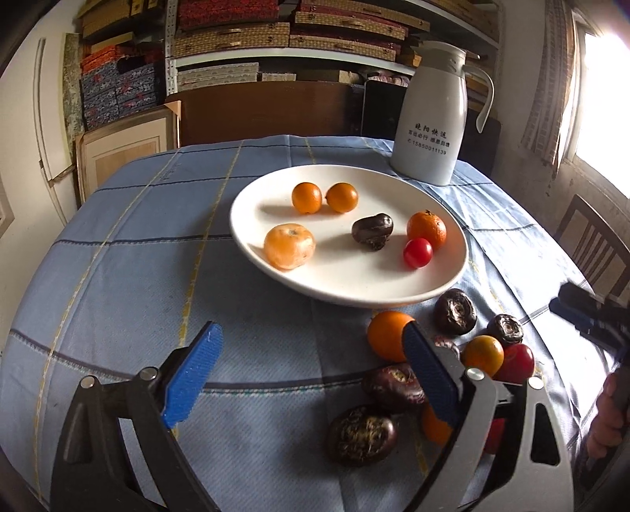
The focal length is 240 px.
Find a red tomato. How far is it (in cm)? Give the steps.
Pixel: (418, 251)
Opposite edges: (414, 238), (421, 267)
Size in pixels = √((421 - 414)² + (267 - 238)²) = 30 px
Physical size ≈ 2.8 cm
Distance from the camera = focal length · physical size / size in pixels = 240 · 2.8 / 30 = 22.4 cm
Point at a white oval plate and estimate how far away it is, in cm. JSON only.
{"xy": [344, 272], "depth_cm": 21.9}
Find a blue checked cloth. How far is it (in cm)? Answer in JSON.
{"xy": [147, 262], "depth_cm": 21.9}
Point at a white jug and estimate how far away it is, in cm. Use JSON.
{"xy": [429, 132], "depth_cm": 36.2}
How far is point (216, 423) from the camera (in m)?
0.121
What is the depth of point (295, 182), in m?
0.322
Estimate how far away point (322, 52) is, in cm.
82.4
